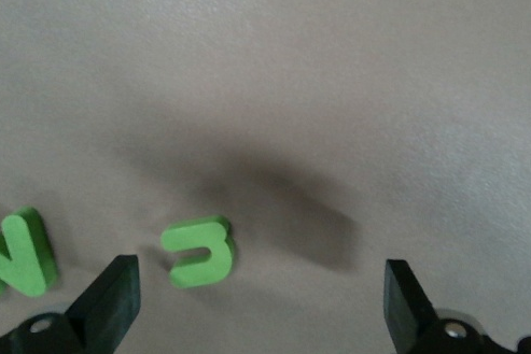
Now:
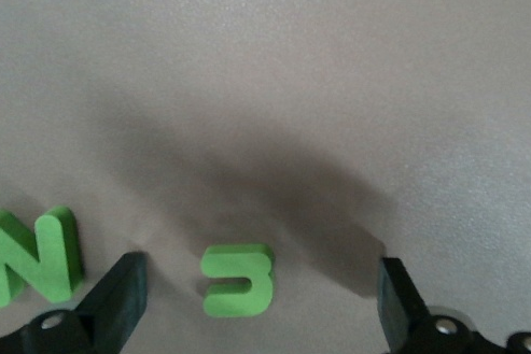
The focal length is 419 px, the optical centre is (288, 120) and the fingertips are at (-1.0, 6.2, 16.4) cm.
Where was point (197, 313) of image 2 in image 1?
[162, 286]
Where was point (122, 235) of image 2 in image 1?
[86, 225]
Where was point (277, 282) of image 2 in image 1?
[237, 249]
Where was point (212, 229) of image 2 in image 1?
[172, 210]
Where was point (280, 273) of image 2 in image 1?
[238, 240]
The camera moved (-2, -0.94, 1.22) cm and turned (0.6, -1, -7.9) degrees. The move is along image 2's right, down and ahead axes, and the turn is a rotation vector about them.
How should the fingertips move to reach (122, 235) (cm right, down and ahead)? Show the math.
Match in image 1: (86, 225)
Lens distortion: small
Corrected for the turn = (86, 225) rotated by (-0.6, 1, 7.9) degrees = (82, 201)
Disparity in x = 82 − 122 = -40 px
Pixels from centre = 82 − 288 = -206 px
Depth = (focal length × move right − pixels from centre × move ahead) ÷ disparity = (419 × (-2) − (-206) × 1.22) ÷ (-40) = (-838 − (-251.32)) ÷ (-40) = -586.68 ÷ (-40) = 14.7 cm
Right of the camera = (x − centre x) × depth ÷ focal length = (122 − 288) × 14.7 ÷ 419 = -5.8 cm
Down from the camera = (y − centre y) × depth ÷ focal length = (235 − 120) × 14.7 ÷ 419 = 4.0 cm
Offset = (right, down, depth) − fingertips = (-5.8, 4.0, 14.7) − (-1.0, 6.2, 16.4) = (-4.8, -2.2, -1.7) cm
Is that point where the fingertips would close? no
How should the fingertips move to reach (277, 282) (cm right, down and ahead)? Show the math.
Match in image 1: (237, 249)
Lens distortion: small
Corrected for the turn = (237, 249) rotated by (-0.6, 1, 7.9) degrees = (227, 246)
Disparity in x = 227 − 277 = -50 px
Pixels from centre = 227 − 288 = -61 px
Depth = (focal length × move right − pixels from centre × move ahead) ÷ disparity = (419 × (-2) − (-61) × 1.22) ÷ (-50) = (-838 − (-74.42)) ÷ (-50) = -763.58 ÷ (-50) = 15.3 cm
Right of the camera = (x − centre x) × depth ÷ focal length = (277 − 288) × 15.3 ÷ 419 = -0.4 cm
Down from the camera = (y − centre y) × depth ÷ focal length = (282 − 120) × 15.3 ÷ 419 = 5.9 cm
Offset = (right, down, depth) − fingertips = (-0.4, 5.9, 15.3) − (-1.0, 6.2, 16.4) = (0.6, -0.3, -1.1) cm
Is that point where the fingertips would close? yes
